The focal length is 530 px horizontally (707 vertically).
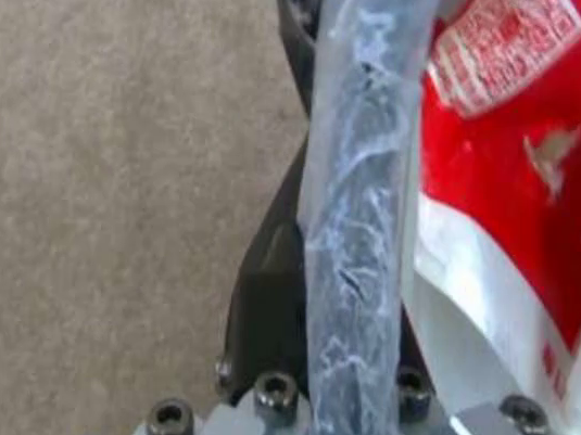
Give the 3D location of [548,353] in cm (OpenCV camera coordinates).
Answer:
(8.1, 3.2, 16.9)

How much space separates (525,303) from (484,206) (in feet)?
0.088

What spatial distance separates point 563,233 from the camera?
17.2 centimetres

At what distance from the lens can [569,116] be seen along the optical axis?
0.166 meters

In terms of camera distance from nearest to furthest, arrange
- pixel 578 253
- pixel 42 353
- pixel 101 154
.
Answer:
pixel 578 253, pixel 42 353, pixel 101 154

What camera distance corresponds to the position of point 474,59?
0.177 m

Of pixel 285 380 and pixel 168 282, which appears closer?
pixel 285 380

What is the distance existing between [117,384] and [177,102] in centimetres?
19.2

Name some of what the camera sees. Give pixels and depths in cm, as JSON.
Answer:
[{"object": "red cup", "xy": [539, 88], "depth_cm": 16.8}]

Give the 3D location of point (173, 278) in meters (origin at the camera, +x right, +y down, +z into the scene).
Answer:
(-0.093, 0.036, 0.417)

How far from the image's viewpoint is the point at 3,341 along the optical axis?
373 mm

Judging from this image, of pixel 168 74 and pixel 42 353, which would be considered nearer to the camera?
pixel 42 353

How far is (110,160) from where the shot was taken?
43.8 centimetres

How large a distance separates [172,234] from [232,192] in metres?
0.059

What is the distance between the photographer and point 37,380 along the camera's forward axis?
0.370 m

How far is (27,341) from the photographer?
377 millimetres

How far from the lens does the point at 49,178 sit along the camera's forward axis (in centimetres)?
42.1
